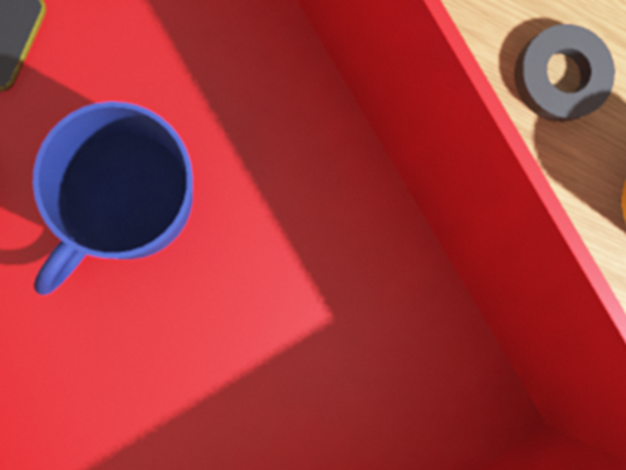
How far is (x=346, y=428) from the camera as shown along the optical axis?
639 millimetres

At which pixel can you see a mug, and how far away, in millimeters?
(111, 187), 621 millimeters

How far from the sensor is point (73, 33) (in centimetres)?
62.5

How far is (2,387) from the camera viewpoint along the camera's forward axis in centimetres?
61.2

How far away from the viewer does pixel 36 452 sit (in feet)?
2.012

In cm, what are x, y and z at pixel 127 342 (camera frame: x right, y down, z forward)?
(-12.4, 7.2, 62.3)

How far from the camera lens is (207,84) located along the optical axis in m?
0.635

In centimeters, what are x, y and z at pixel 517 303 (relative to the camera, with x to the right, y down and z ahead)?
(12.2, 4.1, 56.2)

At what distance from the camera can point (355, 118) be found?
647mm

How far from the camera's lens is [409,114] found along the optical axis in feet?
1.809

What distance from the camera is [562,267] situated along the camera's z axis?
46.1 centimetres
